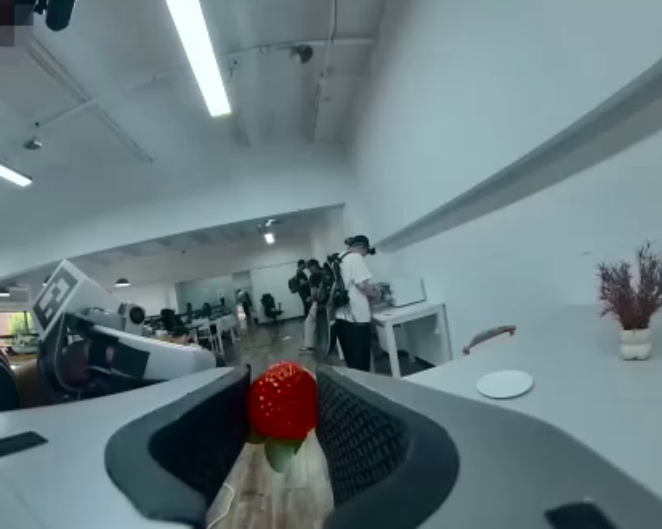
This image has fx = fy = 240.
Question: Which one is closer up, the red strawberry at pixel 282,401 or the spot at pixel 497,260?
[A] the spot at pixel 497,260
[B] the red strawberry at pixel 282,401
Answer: B

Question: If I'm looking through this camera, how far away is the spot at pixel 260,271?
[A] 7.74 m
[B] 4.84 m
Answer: B

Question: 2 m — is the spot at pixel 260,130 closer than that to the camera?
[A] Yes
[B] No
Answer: B

